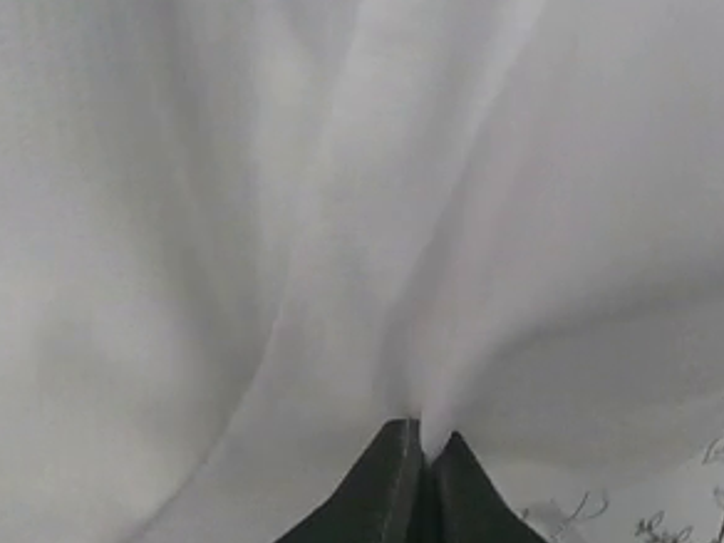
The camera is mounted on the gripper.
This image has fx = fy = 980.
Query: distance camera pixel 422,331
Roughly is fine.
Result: Seen from the camera, pixel 422,331 lies at a depth of 15 cm.
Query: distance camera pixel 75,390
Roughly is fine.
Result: Seen from the camera, pixel 75,390 lies at a depth of 15 cm.
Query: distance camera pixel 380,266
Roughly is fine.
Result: Seen from the camera, pixel 380,266 lies at a depth of 14 cm.
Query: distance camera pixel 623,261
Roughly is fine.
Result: Seen from the camera, pixel 623,261 lies at a depth of 13 cm.
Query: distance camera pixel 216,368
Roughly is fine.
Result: Seen from the camera, pixel 216,368 lies at a depth of 15 cm.
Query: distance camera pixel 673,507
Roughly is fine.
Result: Seen from the camera, pixel 673,507 lies at a depth of 16 cm.
